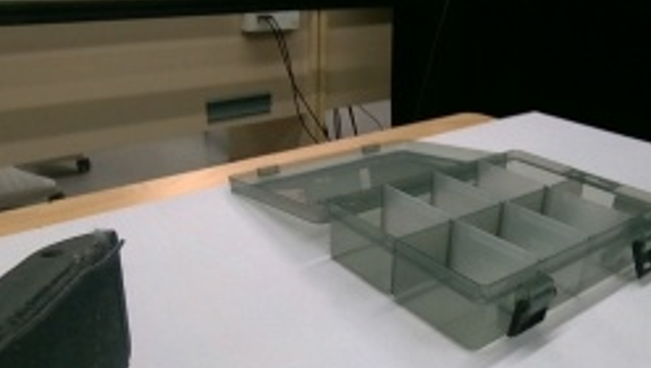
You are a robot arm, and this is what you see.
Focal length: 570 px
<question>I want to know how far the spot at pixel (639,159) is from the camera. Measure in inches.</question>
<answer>approx. 22.6 in</answer>
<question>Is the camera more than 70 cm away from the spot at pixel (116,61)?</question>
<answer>yes</answer>
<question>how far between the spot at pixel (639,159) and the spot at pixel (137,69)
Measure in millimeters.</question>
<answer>approx. 1164 mm</answer>
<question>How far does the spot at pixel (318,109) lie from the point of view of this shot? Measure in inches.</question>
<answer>approx. 69.0 in</answer>
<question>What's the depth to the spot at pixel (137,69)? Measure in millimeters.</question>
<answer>approx. 1407 mm</answer>
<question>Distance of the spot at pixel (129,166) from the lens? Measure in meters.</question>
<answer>approx. 2.123 m</answer>
